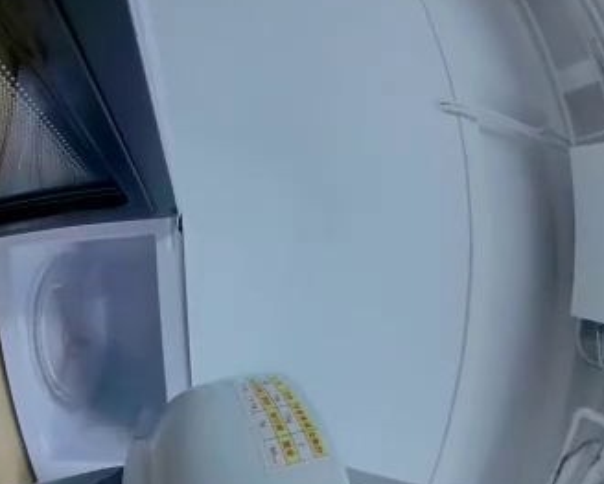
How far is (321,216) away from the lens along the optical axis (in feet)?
2.984

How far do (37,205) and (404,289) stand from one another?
1031mm

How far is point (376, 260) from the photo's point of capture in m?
0.970

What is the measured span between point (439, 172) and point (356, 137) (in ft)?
1.173

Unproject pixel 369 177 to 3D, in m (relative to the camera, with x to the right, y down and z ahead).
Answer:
(0.221, -0.212, 0.983)

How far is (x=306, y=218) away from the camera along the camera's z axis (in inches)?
35.11

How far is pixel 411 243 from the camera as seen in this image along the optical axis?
3.370ft

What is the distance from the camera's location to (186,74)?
81.0 centimetres

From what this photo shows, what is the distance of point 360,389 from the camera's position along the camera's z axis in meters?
0.924

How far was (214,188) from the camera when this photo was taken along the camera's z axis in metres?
0.802

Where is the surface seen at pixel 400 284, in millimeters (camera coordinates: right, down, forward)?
(344, 134, 1000)

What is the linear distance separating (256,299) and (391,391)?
62.9 cm

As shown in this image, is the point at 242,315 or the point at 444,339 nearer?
the point at 242,315

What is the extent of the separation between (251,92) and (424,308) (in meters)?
0.923

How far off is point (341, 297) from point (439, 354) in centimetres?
51.1

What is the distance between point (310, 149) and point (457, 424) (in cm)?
129.3

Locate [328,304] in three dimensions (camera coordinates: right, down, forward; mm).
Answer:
(89, 194, 897)

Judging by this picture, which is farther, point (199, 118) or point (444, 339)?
point (444, 339)

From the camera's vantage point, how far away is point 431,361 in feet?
3.429

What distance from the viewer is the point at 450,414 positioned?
1088mm
